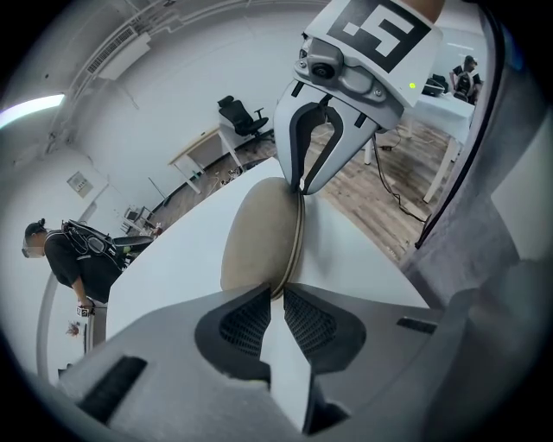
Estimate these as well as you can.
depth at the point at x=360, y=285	105 mm.
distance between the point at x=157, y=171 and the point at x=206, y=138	1725 mm.
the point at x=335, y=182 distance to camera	1208 mm.
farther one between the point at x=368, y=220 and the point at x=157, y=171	The point at x=157, y=171.
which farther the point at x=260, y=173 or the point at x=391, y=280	The point at x=260, y=173.
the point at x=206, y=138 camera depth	1609 mm.
